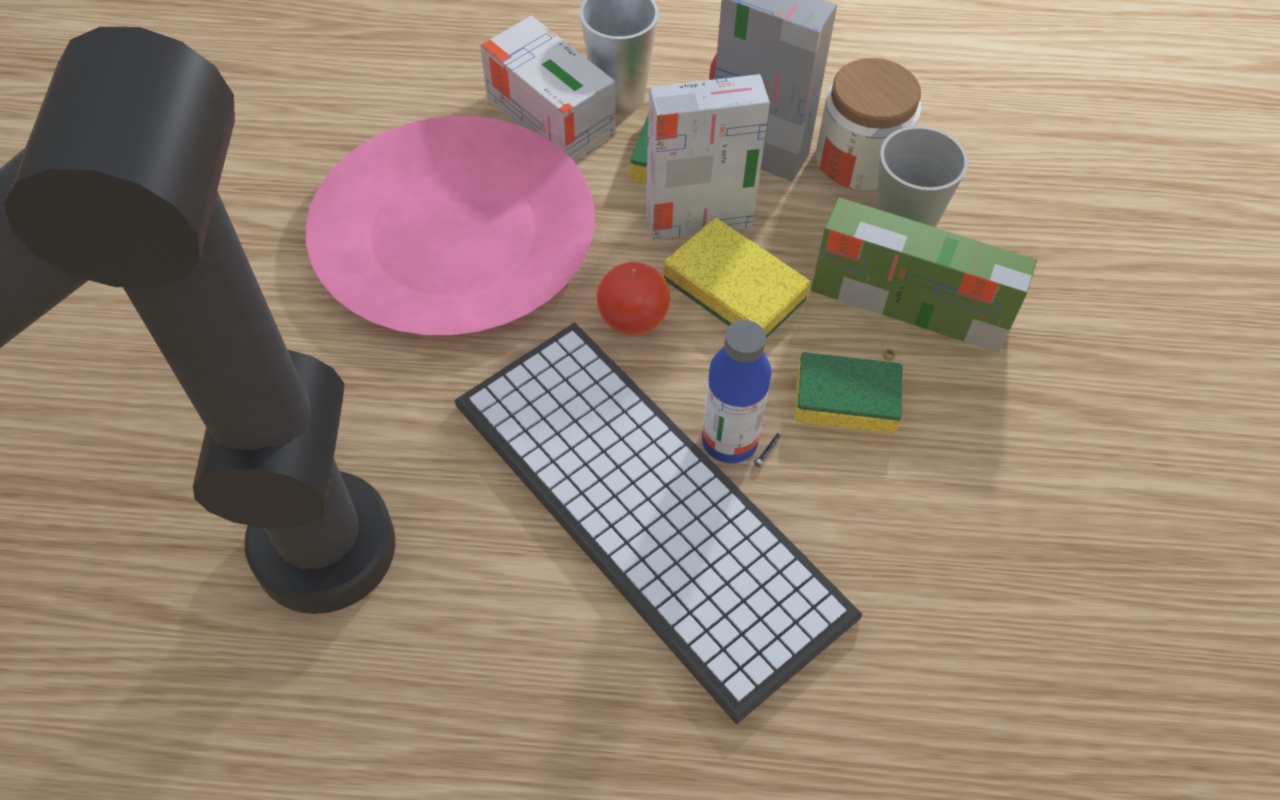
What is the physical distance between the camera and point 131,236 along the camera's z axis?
550 millimetres

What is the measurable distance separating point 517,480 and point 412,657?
0.553ft

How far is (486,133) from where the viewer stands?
116.9 centimetres

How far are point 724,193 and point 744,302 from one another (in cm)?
10.9

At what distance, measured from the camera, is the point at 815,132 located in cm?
119.9

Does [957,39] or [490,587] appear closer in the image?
[490,587]

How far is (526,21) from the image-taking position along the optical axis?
1.176m

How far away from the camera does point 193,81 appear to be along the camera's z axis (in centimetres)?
56.7

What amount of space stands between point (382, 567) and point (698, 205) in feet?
1.427

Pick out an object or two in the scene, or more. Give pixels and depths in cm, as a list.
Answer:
- cup [624, 51]: 112.9 cm
- box [549, 88]: 112.5 cm

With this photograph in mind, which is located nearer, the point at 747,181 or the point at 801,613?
the point at 801,613

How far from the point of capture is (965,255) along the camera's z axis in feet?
3.284

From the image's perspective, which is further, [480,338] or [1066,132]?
[1066,132]

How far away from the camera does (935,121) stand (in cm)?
121.0

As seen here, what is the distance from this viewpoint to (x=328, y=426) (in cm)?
78.9

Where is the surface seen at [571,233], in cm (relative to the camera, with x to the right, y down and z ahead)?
(-6.4, -15.5, 110.4)

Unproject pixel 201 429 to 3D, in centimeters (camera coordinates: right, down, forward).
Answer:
(-37.1, 2.5, 100.2)

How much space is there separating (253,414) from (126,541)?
30.7 centimetres
